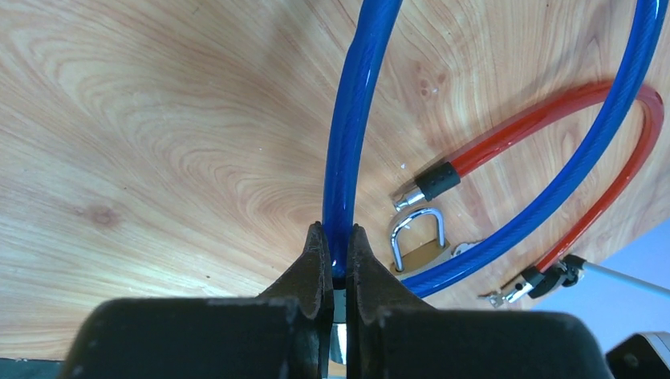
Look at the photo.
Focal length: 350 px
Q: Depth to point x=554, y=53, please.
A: The image puts point x=554, y=53 at a depth of 20.2 centimeters.
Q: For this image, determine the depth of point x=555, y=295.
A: The camera sees point x=555, y=295 at a depth of 72.1 centimeters.
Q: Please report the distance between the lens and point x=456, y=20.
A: Point x=456, y=20 appears at a camera distance of 16.0 centimeters.
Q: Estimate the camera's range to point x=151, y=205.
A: In camera coordinates, point x=151, y=205 has a depth of 16.3 centimeters.
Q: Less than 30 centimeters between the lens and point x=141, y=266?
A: Yes.
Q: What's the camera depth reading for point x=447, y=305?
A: From the viewpoint of this photo, point x=447, y=305 is 45.3 centimeters away.
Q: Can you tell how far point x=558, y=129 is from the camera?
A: Relative to the camera, point x=558, y=129 sits at a depth of 26.3 centimeters.
